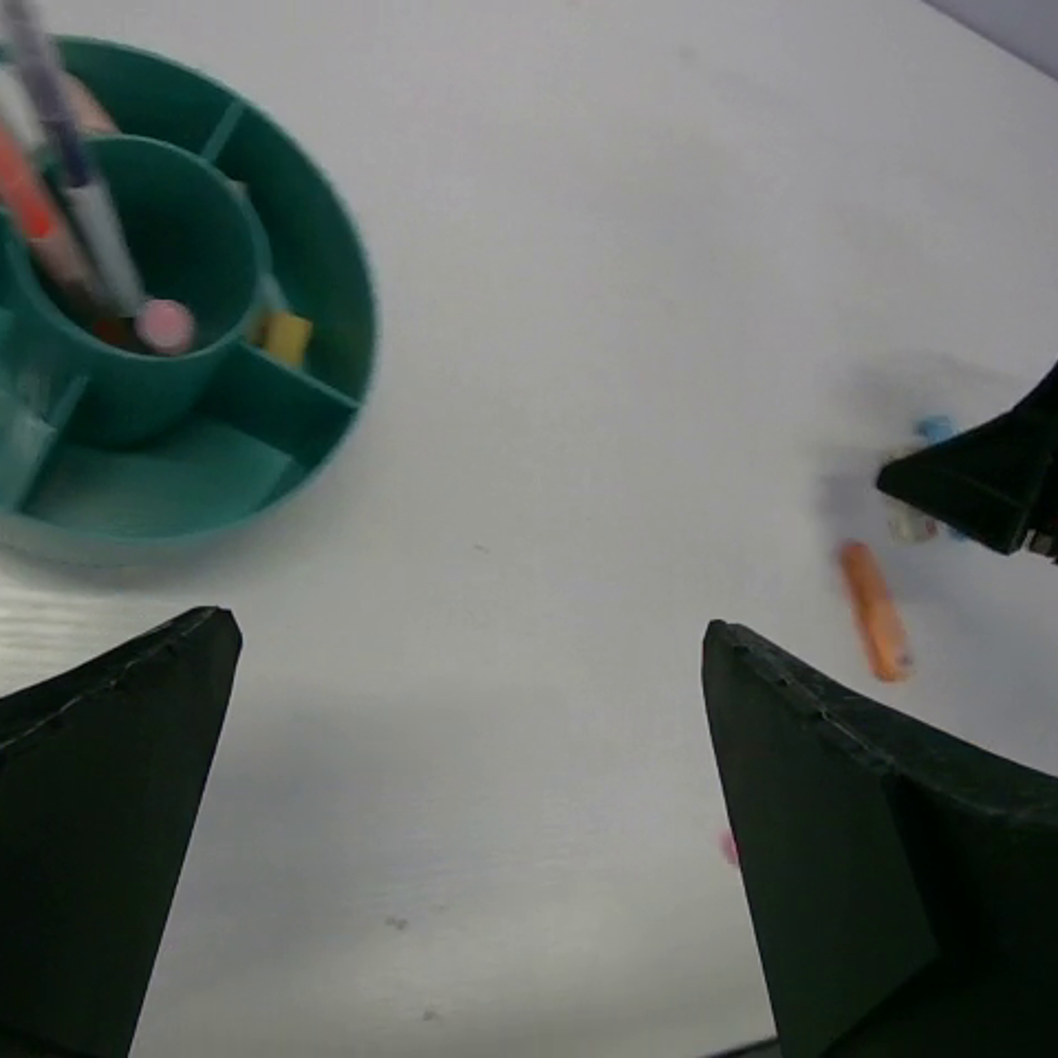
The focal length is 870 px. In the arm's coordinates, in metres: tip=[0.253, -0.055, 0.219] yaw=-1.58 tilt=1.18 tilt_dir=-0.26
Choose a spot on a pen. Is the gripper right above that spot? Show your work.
Pen: at (36, 54)
Going straight down, the gripper lands at: (200, 689)
Error right in the image: about -0.078 m
Error up in the image: about 0.126 m
Image right, in the arm's axes = (cos(yaw), sin(yaw)) = (cos(-1.58), sin(-1.58)) = (-0.009, -1.000)
Image up, in the arm's axes = (-sin(yaw), cos(yaw)) = (1.000, -0.009)
Move = error right * image right + error up * image up = -0.078 * (-0.009, -1.000) + 0.126 * (1.000, -0.009) = (0.127, 0.077) m
New position = tip + move = (0.253, -0.055) + (0.127, 0.077) = (0.380, 0.022) m
Distance to move = sqrt(0.127^2 + 0.077^2) = 0.149 m
Lined up (within 0.02 m)? 0.149 >= 0.02, so no
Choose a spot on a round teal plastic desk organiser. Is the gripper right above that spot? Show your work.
Round teal plastic desk organiser: at (80, 446)
Going straight down, the gripper lands at: (200, 689)
Error right in the image: about -0.053 m
Error up in the image: about 0.078 m
Image right, in the arm's axes = (cos(yaw), sin(yaw)) = (cos(-1.58), sin(-1.58)) = (-0.009, -1.000)
Image up, in the arm's axes = (-sin(yaw), cos(yaw)) = (1.000, -0.009)
Move = error right * image right + error up * image up = -0.053 * (-0.009, -1.000) + 0.078 * (1.000, -0.009) = (0.078, 0.052) m
New position = tip + move = (0.253, -0.055) + (0.078, 0.052) = (0.331, -0.003) m
Distance to move = sqrt(0.078^2 + 0.052^2) = 0.094 m
Lined up (within 0.02 m)? 0.094 >= 0.02, so no
